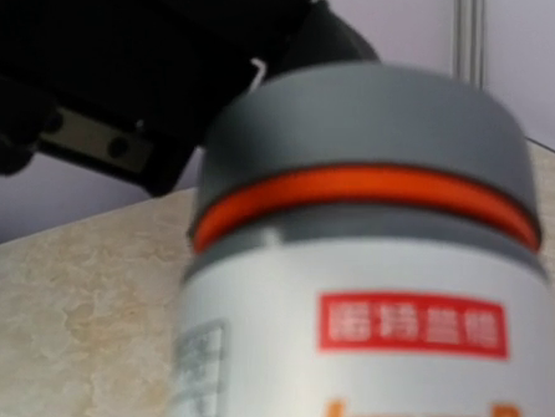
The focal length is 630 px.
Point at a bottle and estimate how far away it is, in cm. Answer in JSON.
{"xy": [367, 395], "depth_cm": 5.6}
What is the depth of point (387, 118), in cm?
6.9
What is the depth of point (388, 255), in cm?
6.2
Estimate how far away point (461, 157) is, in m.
0.069
